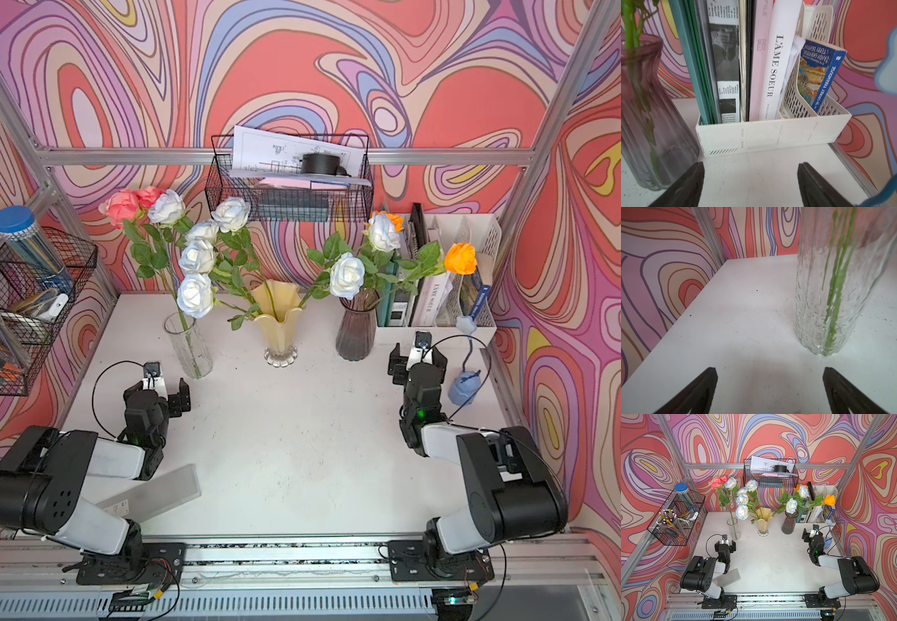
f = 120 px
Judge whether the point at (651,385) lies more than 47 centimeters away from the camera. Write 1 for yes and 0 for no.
0
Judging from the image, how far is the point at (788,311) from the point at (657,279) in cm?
30.9
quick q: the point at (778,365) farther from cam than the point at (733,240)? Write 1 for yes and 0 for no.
0
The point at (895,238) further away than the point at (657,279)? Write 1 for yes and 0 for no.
0
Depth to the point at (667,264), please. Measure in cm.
30.8
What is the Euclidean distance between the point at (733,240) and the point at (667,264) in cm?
23.4
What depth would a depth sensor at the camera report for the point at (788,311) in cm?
22.7
